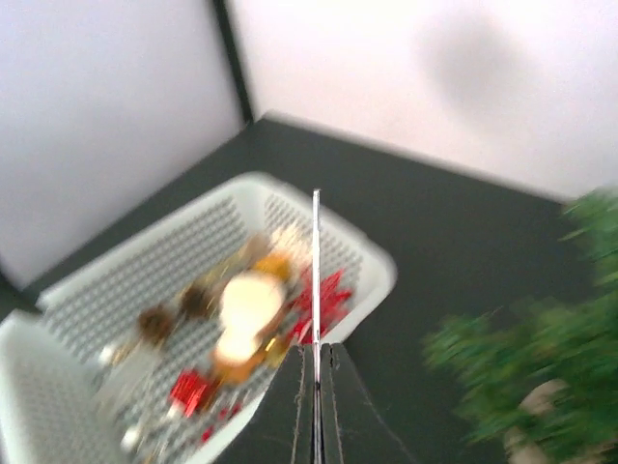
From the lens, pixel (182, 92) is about 719 millimeters away.
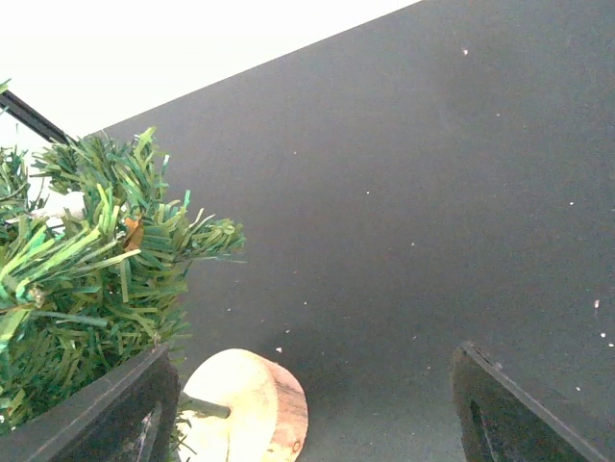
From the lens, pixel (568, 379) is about 240 millimeters away.
